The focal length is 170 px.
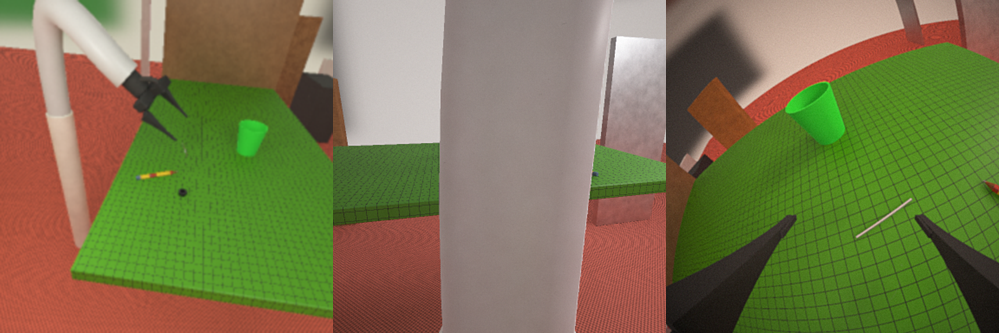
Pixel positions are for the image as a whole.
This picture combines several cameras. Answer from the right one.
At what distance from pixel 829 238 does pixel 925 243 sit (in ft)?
0.363

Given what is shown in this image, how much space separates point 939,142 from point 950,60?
30.4cm

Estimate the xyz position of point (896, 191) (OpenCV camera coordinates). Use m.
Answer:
(0.075, 0.030, 0.192)

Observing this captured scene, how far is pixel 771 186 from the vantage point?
0.313 m

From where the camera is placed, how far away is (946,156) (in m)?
0.183

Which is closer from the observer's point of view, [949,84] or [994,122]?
[994,122]

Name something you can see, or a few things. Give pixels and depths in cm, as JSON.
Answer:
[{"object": "cup", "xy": [817, 113], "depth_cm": 24.5}]

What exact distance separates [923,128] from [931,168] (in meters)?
0.074

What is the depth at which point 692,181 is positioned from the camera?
0.662m

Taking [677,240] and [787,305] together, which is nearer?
[787,305]

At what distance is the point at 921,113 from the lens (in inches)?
9.67

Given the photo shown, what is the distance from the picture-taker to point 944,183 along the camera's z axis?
167 mm

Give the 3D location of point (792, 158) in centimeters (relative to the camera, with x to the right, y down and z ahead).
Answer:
(-7.9, -1.6, 33.2)

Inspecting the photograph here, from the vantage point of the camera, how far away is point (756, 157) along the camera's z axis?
41.7cm

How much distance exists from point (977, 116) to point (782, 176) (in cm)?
34.8

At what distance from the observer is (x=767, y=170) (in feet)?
1.151

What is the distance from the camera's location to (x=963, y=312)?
0.265 ft

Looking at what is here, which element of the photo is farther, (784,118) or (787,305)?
(784,118)
